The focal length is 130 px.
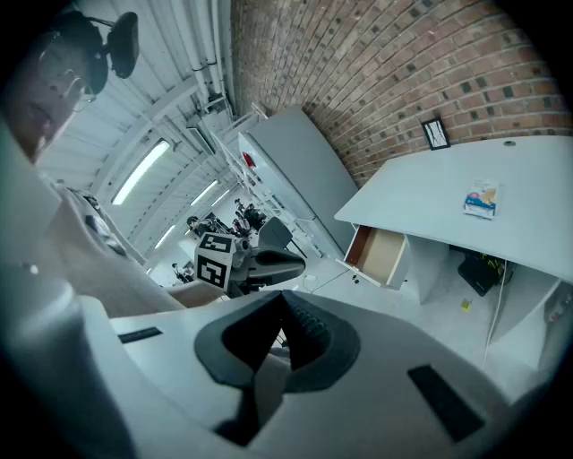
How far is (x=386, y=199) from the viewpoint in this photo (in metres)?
0.500

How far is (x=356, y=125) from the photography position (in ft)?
2.462

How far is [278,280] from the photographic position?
234mm

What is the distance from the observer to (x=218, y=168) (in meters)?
4.428

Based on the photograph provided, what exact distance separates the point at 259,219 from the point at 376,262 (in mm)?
5027

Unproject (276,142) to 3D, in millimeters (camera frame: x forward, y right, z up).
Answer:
(912, -67, 630)

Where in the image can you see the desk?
(431, 202)

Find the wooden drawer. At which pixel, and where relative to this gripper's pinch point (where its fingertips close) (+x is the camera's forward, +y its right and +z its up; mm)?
(380, 253), offset (515, 513, -88)

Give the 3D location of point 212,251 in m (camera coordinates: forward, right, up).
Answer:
(0.201, -0.117, -0.040)

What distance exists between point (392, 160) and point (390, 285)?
30.77 inches

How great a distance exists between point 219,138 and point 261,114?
581 millimetres

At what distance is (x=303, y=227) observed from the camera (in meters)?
1.529

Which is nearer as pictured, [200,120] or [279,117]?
[279,117]

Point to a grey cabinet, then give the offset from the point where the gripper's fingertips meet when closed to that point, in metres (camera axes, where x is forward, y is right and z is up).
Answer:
(295,170), offset (0.873, 0.081, 0.476)

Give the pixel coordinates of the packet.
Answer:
[480, 199]

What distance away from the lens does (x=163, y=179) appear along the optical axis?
2529 millimetres

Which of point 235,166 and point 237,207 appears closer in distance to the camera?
point 235,166

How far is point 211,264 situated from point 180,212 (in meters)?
5.536

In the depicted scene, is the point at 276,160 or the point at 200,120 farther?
the point at 200,120

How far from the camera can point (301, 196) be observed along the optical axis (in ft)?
3.367

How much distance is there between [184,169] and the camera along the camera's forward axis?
9.566 feet
